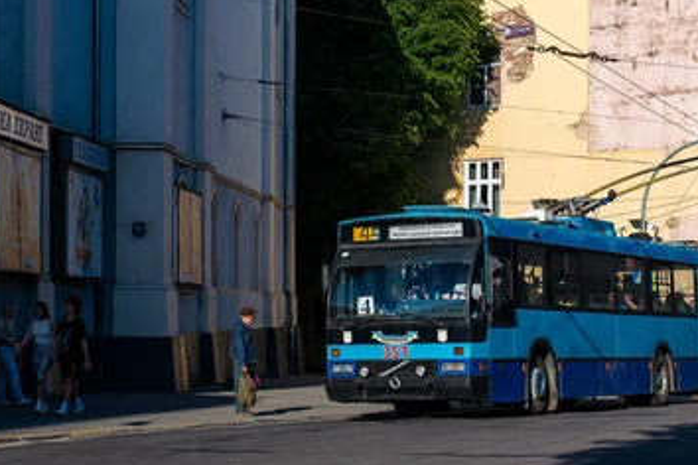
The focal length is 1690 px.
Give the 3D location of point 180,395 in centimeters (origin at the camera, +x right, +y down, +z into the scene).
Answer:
(-293, 283, 2964)

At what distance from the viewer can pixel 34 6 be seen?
27.3m

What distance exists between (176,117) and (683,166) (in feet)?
69.8

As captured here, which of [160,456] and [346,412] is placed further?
[346,412]

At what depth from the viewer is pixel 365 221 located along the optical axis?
80.4ft

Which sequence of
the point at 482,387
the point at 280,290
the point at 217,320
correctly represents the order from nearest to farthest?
the point at 482,387 → the point at 217,320 → the point at 280,290

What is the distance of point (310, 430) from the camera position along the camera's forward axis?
21523 mm

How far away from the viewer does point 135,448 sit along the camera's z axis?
59.7 feet

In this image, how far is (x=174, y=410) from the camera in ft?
82.9

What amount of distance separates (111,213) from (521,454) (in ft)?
50.2

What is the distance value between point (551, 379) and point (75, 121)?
10121mm

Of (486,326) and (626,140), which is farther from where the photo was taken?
(626,140)

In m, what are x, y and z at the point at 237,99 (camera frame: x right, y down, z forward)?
(-2.58, -3.08, 39.24)

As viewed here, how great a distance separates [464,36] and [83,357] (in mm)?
26848

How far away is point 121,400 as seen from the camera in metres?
27.5

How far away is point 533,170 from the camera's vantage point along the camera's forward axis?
51.8 metres

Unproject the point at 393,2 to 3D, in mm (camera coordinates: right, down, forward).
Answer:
(1250, -6481, 47616)

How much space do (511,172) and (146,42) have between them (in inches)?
916

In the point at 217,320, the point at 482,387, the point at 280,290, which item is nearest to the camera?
the point at 482,387

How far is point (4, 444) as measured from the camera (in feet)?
62.7

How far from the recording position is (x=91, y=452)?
58.0 feet

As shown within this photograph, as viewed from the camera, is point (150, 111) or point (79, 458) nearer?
point (79, 458)

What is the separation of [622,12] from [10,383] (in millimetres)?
29874
